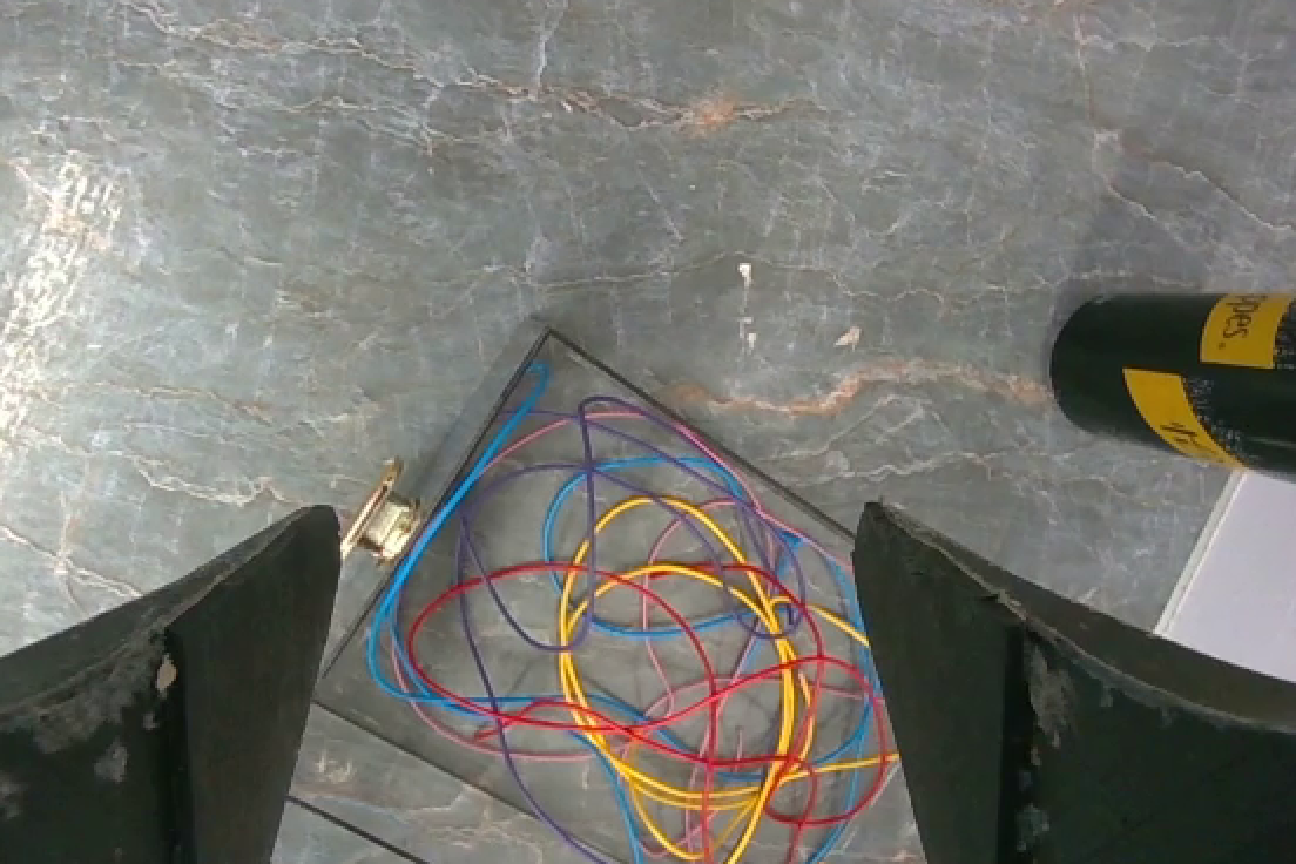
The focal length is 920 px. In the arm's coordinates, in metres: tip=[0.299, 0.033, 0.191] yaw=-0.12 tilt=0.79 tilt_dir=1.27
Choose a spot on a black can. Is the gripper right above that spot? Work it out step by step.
Black can: pixel (1217, 379)
Spot straight below the gripper: (508, 414)
Error right in the image ≈ 0.208 m
Error up in the image ≈ 0.013 m
Image right, in the arm's axes = (cos(yaw), sin(yaw)) = (cos(-0.12), sin(-0.12)) = (0.993, -0.120)
Image up, in the arm's axes = (-sin(yaw), cos(yaw)) = (0.120, 0.993)
Move = error right * image right + error up * image up = 0.208 * (0.993, -0.120) + 0.013 * (0.120, 0.993) = (0.208, -0.012) m
Goal = tip + move = (0.299, 0.033) + (0.208, -0.012) = (0.507, 0.021) m
Length of the move = sqrt(0.208^2 + (-0.012)^2) = 0.208 m
Lined up (within 0.02 m)? 0.208 >= 0.02, so no
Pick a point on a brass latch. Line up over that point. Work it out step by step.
Brass latch: pixel (383, 527)
Spot straight below the gripper: (508, 414)
Error right in the image ≈ -0.042 m
Error up in the image ≈ -0.031 m
Image right, in the arm's axes = (cos(yaw), sin(yaw)) = (cos(-0.12), sin(-0.12)) = (0.993, -0.120)
Image up, in the arm's axes = (-sin(yaw), cos(yaw)) = (0.120, 0.993)
Move = error right * image right + error up * image up = -0.042 * (0.993, -0.120) + (-0.031) * (0.120, 0.993) = (-0.045, -0.026) m
Goal = tip + move = (0.299, 0.033) + (-0.045, -0.026) = (0.254, 0.007) m
Length of the move = sqrt((-0.045)^2 + (-0.026)^2) = 0.052 m
Already lined up (within 0.02 m)? 0.052 >= 0.02, so no
